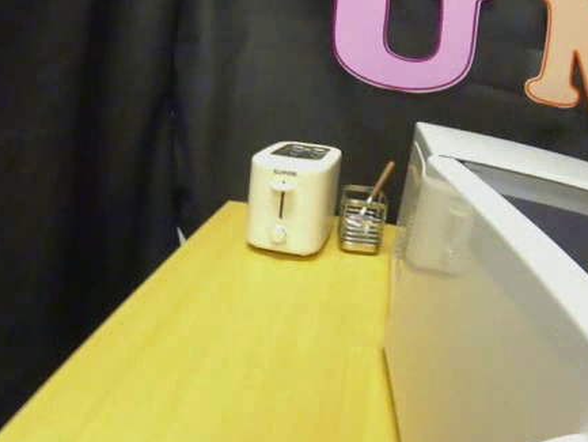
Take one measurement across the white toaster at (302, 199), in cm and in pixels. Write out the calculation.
Real size ≈ 13.4 cm
Opposite edges: (249, 193), (336, 204)
Apparent size = √((336 − 249)² + (204 − 193)²) = 88 px
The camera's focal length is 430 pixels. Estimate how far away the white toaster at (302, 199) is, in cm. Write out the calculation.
Depth = focal length × real size ÷ apparent size = 430 × 13.4 ÷ 88 = 65.5 cm
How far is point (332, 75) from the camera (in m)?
0.73
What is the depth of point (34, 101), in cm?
50.1
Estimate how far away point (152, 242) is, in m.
0.89
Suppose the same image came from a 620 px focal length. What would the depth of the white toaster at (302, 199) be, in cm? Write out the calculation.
Depth = focal length × real size ÷ apparent size = 620 × 13.4 ÷ 88 = 94.4 cm
